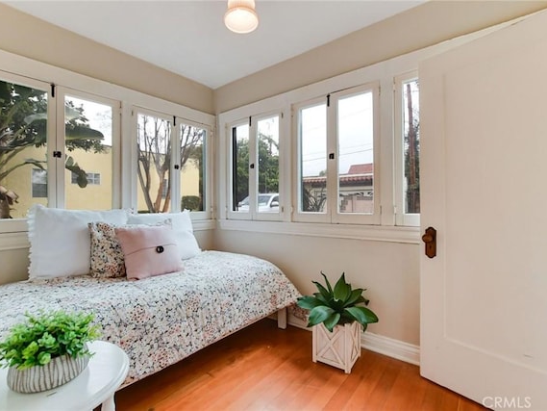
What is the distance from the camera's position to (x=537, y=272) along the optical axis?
52.9 inches

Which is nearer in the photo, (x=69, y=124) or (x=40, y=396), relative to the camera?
(x=40, y=396)

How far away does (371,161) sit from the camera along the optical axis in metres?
2.12

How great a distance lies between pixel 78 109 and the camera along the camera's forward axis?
7.00 feet

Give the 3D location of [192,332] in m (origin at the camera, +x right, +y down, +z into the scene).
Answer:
(-0.48, 0.75, 1.63)

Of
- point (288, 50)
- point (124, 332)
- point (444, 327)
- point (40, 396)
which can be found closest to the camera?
point (40, 396)

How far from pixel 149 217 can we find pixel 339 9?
2.12 m

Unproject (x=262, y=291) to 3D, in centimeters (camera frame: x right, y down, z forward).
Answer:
(-9, 66, 215)

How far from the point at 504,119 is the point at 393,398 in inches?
61.8

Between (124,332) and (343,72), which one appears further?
(343,72)

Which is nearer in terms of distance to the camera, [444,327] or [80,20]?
[444,327]

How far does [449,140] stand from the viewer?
1.62 metres

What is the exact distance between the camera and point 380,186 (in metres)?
2.06

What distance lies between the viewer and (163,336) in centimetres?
149

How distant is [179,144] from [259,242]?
1.29 metres

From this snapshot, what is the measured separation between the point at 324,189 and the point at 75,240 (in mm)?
1870

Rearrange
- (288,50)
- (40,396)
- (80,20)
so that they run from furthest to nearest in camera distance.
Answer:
(288,50) > (80,20) > (40,396)

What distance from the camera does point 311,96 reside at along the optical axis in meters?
2.41

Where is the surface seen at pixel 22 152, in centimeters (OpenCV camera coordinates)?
(-175, -37, 186)

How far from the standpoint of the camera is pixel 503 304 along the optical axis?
1441 mm

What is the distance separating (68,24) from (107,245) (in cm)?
167

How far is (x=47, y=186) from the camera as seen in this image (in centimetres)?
197

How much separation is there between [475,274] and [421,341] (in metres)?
0.53
